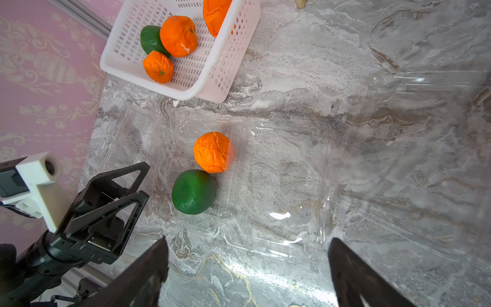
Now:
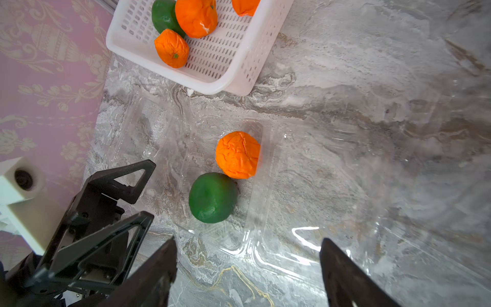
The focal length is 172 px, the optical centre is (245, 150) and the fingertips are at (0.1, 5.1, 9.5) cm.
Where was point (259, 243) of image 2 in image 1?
[235, 230]
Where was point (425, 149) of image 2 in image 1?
[361, 134]
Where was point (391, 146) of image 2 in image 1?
[336, 134]
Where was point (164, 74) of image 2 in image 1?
[151, 88]
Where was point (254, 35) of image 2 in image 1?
[218, 50]
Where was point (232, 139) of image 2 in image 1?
[207, 138]
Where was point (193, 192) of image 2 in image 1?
[175, 187]
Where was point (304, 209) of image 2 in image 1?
[272, 194]
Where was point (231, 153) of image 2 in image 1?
[205, 149]
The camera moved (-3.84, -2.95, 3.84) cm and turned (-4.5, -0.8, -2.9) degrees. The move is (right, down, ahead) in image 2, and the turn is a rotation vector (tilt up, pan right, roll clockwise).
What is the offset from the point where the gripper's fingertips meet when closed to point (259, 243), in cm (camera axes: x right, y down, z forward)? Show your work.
In image 1: (235, 230)
Lens distortion: small
Without the rotation = (235, 230) rotated by (4.5, 0.8, 2.9) degrees = (234, 214)
Parallax in y = 214 − 243 = -29 px
Pixels from centre = 214 − 150 = 64 px
Depth = (focal length × move down − pixels from centre × move ahead) ÷ parallax = (172 × (-2.95) − 64 × 3.84) ÷ (-29) = (-507.4 − 245.76) ÷ (-29) = -753.16 ÷ (-29) = 26.0 cm
Right of the camera ≈ 2.1 cm
Down from the camera ≈ 13.1 cm
From the fingertips = (right, down, depth) − fingertips = (2.1, 13.1, 26.0) − (0.1, 5.1, 9.5) = (2.0, 8.0, 16.5) cm
Between the fingers? no
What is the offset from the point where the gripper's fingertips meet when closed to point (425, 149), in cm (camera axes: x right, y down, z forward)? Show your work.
In image 1: (361, 134)
Lens distortion: small
Without the rotation = (361, 134) rotated by (4.5, 0.8, 2.9) degrees = (367, 126)
Parallax in x = 367 − 425 = -58 px
Pixels from centre = 367 − 245 = 122 px
Depth = (focal length × move right − pixels from centre × move ahead) ÷ parallax = (172 × (-3.84) − 122 × 3.84) ÷ (-58) = (-660.48 − 468.48) ÷ (-58) = -1128.96 ÷ (-58) = 19.5 cm
Right of the camera = (x − centre x) × depth ÷ focal length = (425 − 245) × 19.5 ÷ 172 = 20.4 cm
Down from the camera = (y − centre y) × depth ÷ focal length = (149 − 150) × 19.5 ÷ 172 = -0.1 cm
From the fingertips = (right, down, depth) − fingertips = (20.4, -0.1, 19.5) − (0.1, 5.1, 9.5) = (20.3, -5.2, 10.0) cm
Between the fingers? no
